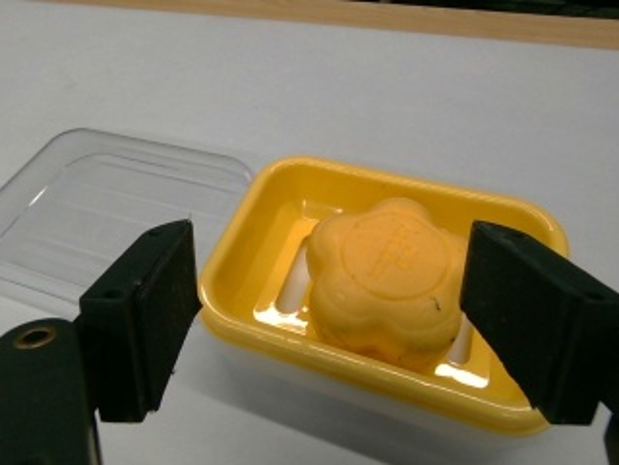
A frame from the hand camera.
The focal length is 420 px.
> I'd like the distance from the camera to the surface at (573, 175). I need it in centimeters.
23.4 cm
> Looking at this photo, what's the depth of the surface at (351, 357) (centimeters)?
13.6 cm
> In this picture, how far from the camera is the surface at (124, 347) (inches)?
2.6 in
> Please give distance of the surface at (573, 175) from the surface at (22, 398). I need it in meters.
0.262 m
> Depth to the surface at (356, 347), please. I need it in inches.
5.6 in
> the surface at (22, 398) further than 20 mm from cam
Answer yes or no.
yes
